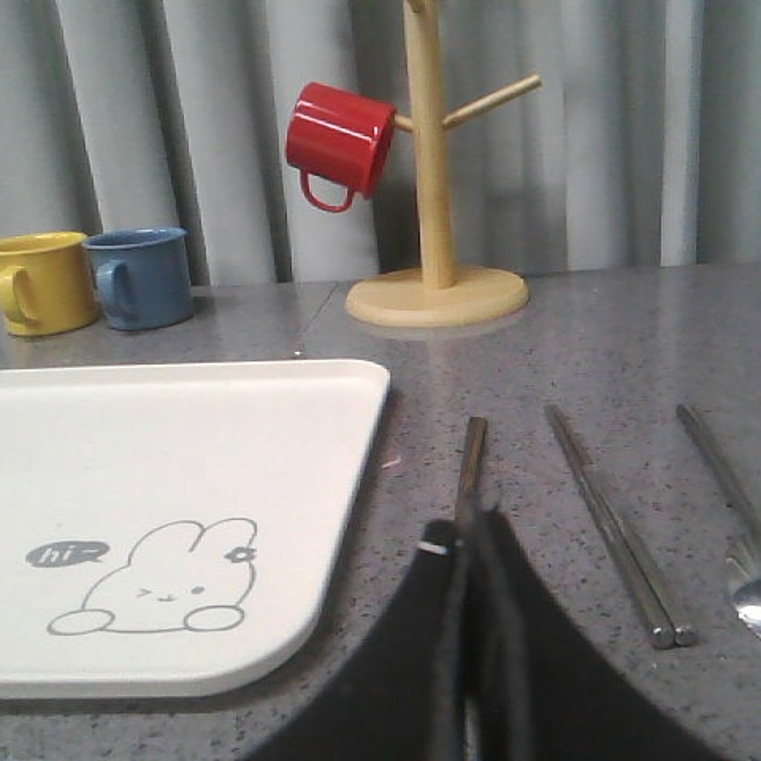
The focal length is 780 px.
Must the jaws be moved left so they line up with the spoon seen at <753, 531>? Yes or no?
Answer:
no
Should you shift left or right to be lined up with the chopsticks seen at <611, 525>?
Answer:
Relative to the gripper, the chopsticks seen at <611, 525> is on the right.
How far is the fork seen at <471, 460> from where the fingertips are, in cm?
Answer:
Right now, the fork seen at <471, 460> is 25.2 centimetres from the gripper tips.
